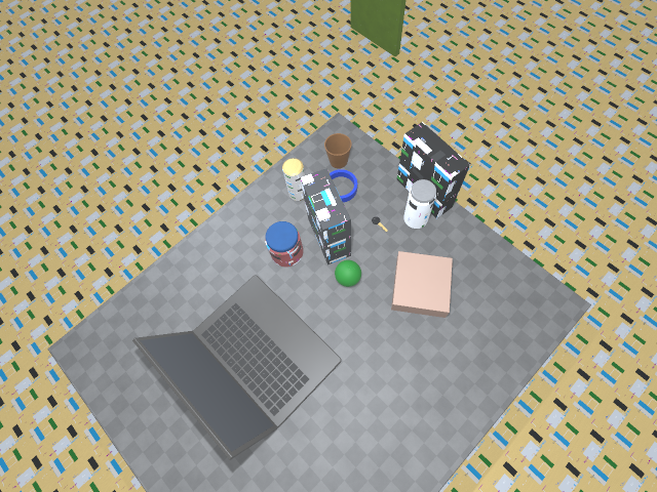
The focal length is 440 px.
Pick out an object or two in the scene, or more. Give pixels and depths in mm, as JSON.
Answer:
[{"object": "cup", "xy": [338, 147], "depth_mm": 1246}, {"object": "can", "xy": [293, 177], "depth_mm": 1103}, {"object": "jar", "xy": [420, 203], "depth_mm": 1041}, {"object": "box", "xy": [432, 166], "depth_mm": 1027}]

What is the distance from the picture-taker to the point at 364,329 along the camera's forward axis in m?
1.058

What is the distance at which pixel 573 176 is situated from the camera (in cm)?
222.4

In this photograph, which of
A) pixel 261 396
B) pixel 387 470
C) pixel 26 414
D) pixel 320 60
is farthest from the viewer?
pixel 320 60

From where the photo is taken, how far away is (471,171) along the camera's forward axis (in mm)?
2267

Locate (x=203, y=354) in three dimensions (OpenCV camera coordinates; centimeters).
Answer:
(-28.8, 25.0, 101.1)

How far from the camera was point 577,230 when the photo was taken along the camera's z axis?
2.103m

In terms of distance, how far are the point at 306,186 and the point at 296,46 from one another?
2.032 metres

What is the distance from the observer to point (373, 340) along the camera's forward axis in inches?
41.18

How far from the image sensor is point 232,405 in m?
0.920

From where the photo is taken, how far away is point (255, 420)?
3.046ft

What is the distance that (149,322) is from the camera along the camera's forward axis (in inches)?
43.01

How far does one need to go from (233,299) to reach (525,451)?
4.507ft

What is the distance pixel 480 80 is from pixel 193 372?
2.314 m

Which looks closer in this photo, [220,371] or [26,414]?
[220,371]

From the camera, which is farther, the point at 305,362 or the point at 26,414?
the point at 26,414

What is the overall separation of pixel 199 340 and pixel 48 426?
1307 millimetres

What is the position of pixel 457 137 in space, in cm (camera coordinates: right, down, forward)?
(69.4, -58.3, 235.8)
